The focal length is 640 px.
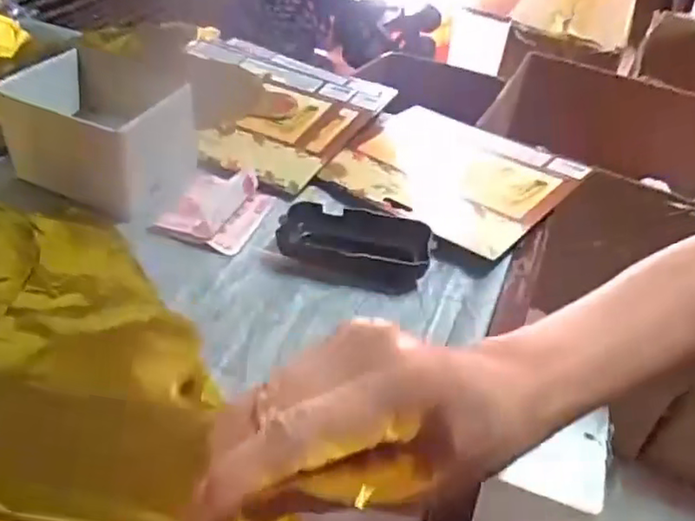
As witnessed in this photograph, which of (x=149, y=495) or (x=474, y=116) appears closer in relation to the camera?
(x=149, y=495)

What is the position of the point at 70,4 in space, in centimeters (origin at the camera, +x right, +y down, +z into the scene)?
(-52.1, -48.2, 119.5)

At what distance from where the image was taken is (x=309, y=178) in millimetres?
540

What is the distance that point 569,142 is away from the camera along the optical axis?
1480 millimetres

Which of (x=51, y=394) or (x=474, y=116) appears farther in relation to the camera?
(x=474, y=116)

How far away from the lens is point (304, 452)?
0.22 meters

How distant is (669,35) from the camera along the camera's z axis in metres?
1.65

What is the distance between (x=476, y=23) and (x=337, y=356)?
215.4 centimetres

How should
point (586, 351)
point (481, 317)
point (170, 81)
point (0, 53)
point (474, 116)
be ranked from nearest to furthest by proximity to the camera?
point (586, 351) → point (481, 317) → point (170, 81) → point (0, 53) → point (474, 116)

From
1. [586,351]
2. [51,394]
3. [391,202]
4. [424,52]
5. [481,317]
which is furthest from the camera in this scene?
[424,52]

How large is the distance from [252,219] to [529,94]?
1.02 meters

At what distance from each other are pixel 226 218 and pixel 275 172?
6.7 centimetres

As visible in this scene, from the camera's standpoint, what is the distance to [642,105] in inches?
55.41

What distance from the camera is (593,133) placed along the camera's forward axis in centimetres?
146.1

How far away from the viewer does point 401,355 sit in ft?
0.76

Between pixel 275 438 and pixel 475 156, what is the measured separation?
1.318 feet

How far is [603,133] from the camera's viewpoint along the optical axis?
4.774ft

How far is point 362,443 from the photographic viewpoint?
0.22 m

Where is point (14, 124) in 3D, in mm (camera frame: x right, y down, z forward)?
(-252, -103, 483)

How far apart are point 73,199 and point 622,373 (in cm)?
41.9

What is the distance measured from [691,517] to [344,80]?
3.255 ft

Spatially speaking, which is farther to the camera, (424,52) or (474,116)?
(424,52)

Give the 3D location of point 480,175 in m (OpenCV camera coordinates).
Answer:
(0.114, -0.073, 0.544)
